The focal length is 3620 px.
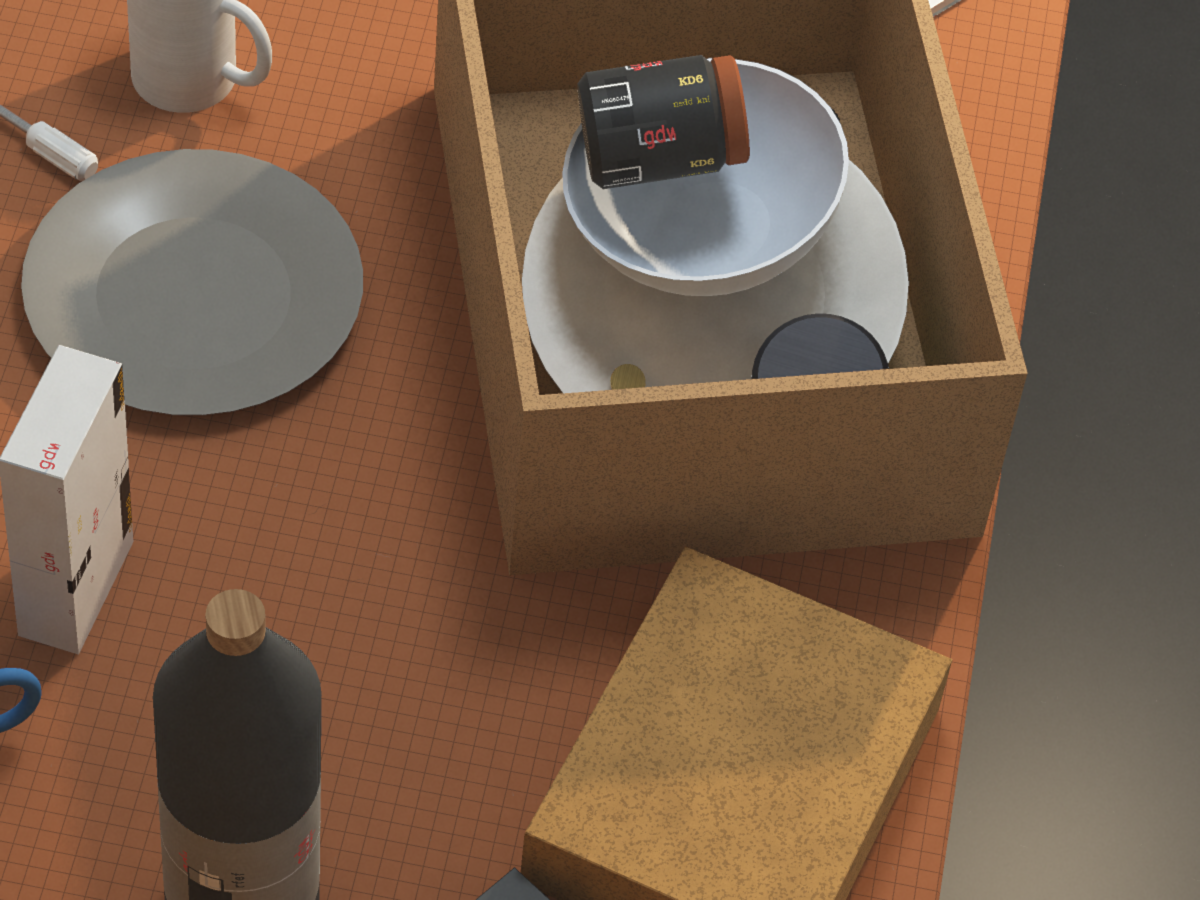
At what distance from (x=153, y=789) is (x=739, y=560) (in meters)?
0.392

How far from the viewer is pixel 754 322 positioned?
2.300 m

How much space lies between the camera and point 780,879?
2048 millimetres

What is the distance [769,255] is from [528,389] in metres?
0.252

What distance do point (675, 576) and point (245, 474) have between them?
28.9cm

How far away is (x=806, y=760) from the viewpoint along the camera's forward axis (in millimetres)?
2096

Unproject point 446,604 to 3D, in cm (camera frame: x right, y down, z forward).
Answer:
(-9.4, 9.4, 221.3)

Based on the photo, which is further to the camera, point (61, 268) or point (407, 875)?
point (61, 268)

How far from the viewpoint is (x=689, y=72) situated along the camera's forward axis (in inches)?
87.93

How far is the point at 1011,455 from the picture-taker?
339.7 centimetres

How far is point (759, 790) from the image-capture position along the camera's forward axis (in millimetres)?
2082

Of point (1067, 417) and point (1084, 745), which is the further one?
point (1067, 417)

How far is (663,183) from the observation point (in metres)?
2.328

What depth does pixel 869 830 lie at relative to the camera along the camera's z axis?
2079mm

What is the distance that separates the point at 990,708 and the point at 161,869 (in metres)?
1.288

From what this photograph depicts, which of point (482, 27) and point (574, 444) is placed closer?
point (574, 444)

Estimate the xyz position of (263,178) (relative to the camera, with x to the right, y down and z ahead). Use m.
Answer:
(-0.221, -0.179, 2.381)
